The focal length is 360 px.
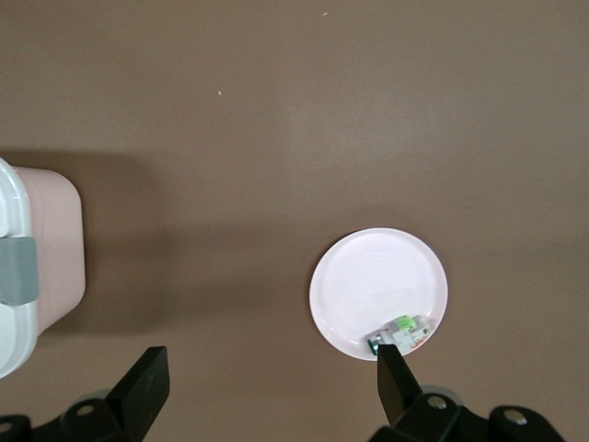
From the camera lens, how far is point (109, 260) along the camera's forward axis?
49.4cm

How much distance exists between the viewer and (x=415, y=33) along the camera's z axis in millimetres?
452

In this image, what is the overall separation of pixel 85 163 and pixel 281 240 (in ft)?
0.935

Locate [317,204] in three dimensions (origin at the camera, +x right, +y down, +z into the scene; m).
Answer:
(0.029, -0.024, 0.481)

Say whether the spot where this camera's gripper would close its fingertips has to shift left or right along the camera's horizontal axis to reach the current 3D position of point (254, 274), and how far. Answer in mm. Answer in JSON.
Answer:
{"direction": "left", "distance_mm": 47}

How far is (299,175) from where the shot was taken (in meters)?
0.477

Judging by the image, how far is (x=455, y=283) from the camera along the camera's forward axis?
49.2 centimetres

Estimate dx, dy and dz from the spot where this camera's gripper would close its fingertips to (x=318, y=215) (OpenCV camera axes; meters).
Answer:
(0.041, -0.069, 0.319)

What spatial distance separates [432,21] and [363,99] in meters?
0.130

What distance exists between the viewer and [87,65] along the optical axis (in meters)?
0.462

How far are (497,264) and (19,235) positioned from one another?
1.854 feet

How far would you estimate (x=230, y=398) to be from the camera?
51.7cm

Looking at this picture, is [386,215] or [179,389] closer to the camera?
[386,215]

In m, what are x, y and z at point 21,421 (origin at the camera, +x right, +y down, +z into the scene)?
(-0.076, 0.055, 0.098)

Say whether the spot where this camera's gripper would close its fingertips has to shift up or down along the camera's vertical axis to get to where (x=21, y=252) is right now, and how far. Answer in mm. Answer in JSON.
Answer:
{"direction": "up", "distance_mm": 31}

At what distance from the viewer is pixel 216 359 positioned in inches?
20.05

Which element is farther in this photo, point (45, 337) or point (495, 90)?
point (45, 337)

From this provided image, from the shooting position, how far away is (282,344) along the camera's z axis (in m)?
0.506

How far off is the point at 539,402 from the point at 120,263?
0.633 m

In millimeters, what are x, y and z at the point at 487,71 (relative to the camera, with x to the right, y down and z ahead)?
(247, -196, 457)

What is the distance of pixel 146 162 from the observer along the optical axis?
47.7 cm

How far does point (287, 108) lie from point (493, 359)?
1.493ft

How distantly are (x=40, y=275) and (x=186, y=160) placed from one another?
0.213m

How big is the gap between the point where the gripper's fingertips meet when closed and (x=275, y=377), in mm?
385

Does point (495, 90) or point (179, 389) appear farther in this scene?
point (179, 389)
